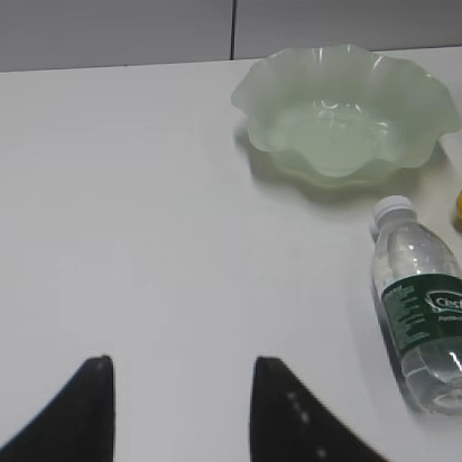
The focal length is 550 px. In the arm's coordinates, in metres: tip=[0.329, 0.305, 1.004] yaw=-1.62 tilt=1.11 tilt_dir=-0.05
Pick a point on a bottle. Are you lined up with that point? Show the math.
Bottle: pixel (437, 324)
Spot straight below the gripper: below the picture
Error right in the picture ≈ 0.172 m
Error up in the picture ≈ 0.157 m
Picture right, in the arm's axes = (cos(yaw), sin(yaw)) = (cos(-1.62), sin(-1.62)) = (-0.049, -0.999)
Picture up, in the arm's axes = (-sin(yaw), cos(yaw)) = (0.999, -0.049)
Move = error right × picture right + error up × picture up = 0.172 × (-0.049, -0.999) + 0.157 × (0.999, -0.049) = (0.148, -0.180) m
New position = tip + move = (0.329, 0.305) + (0.148, -0.180) = (0.477, 0.125) m
Length of the move = √(0.148² + (-0.180)²) = 0.233 m
Lined up (within 0.02 m)? 0.233 ≥ 0.02, so no
